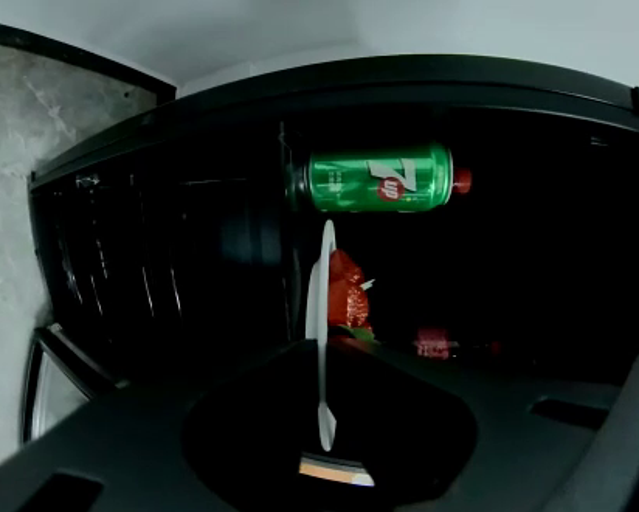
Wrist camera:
At what distance from the camera does point (386, 59) appear? Answer: Depth: 4 in.
What's the distance to point (177, 25) from the camera position? Answer: I'd estimate 13 in.
Which object, point (328, 20) or point (283, 165), has more distance to the camera? Answer: Probably point (328, 20).
How much distance separates the camera from point (231, 38)? Answer: Its depth is about 16 in.
Determine the distance from point (328, 20) to point (207, 30). Answer: About 11 in apart.
Say the depth of point (207, 30). Answer: Roughly 14 in from the viewpoint.
What is the distance between the camera and point (402, 16)? Answer: 13 in or so.
